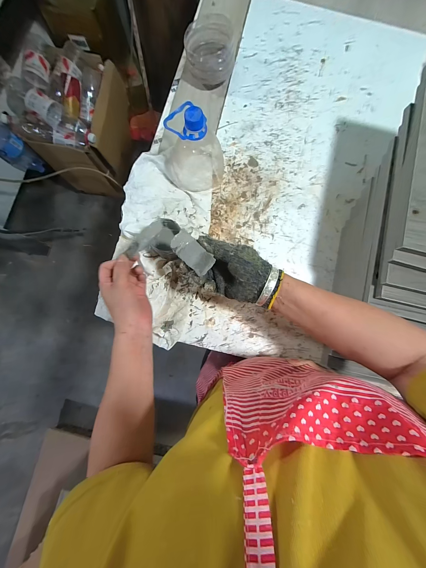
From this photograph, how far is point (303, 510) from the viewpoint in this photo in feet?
0.481

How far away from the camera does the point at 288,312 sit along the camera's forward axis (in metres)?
0.303

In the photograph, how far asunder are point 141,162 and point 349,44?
22.44 inches

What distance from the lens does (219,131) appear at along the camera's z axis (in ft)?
1.542

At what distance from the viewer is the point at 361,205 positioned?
0.405 metres

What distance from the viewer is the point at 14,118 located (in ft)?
2.917

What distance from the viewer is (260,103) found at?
18.95 inches

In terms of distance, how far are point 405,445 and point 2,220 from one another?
152.5cm

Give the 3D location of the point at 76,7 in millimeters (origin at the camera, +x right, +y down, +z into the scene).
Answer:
(-552, -1121, 860)

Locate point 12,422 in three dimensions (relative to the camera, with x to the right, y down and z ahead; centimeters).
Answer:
(-124.8, 86.4, 132.5)

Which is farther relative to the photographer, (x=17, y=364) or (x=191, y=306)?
(x=17, y=364)

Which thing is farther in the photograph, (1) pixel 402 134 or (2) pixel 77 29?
(2) pixel 77 29

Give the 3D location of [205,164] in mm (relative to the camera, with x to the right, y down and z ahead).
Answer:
(-17, -252, 450)

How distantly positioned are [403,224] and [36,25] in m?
1.608

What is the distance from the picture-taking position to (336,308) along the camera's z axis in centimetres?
27.4

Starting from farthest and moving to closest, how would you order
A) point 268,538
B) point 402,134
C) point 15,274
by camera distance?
1. point 15,274
2. point 402,134
3. point 268,538

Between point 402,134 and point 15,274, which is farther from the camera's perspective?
point 15,274

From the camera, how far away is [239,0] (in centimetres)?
50.5

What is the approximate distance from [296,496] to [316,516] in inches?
0.58

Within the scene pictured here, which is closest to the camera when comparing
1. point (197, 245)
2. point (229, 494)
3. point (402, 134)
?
point (229, 494)

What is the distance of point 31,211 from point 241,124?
57.86 inches

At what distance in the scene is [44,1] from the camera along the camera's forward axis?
2.832 ft

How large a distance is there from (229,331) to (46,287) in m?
1.572
